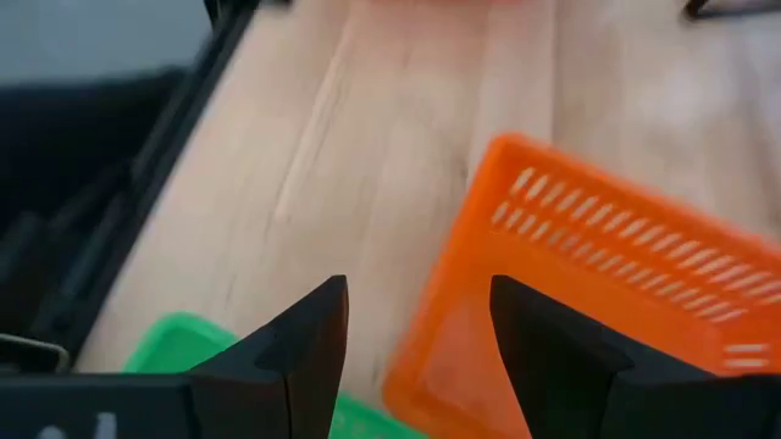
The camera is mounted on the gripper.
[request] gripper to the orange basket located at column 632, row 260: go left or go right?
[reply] right
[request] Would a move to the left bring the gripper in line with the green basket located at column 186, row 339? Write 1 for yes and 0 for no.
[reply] 1
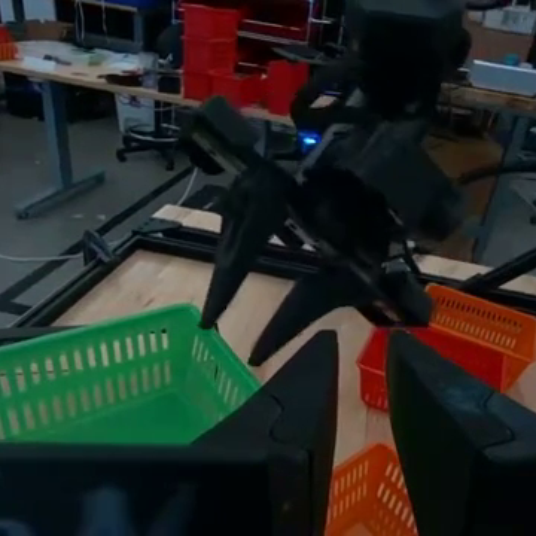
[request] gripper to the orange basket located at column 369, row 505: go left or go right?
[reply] right
